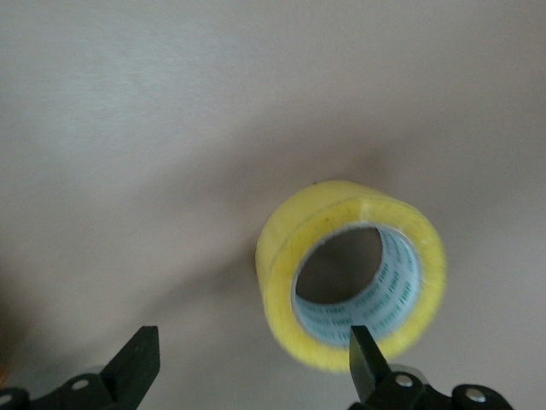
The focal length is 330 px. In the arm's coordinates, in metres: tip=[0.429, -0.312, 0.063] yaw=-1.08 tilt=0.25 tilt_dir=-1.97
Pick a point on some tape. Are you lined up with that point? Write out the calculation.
Tape: pixel (294, 256)
Spot straight below the gripper: (245, 276)
Offset right in the image ≈ 0.022 m
Offset up in the image ≈ 0.035 m
Image right, in the arm's axes = (cos(yaw), sin(yaw)) = (cos(-1.08), sin(-1.08)) = (0.471, -0.882)
Image up, in the arm's axes = (-sin(yaw), cos(yaw)) = (0.882, 0.471)
Move = offset right · image right + offset up · image up = 0.022 · (0.471, -0.882) + 0.035 · (0.882, 0.471) = (0.041, -0.003) m
New position = tip + move = (0.429, -0.312) + (0.041, -0.003) = (0.470, -0.315) m
Length of the move = √(0.041² + (-0.003)²) = 0.041 m
Lined up (within 0.02 m)? 0.041 ≥ 0.02, so no
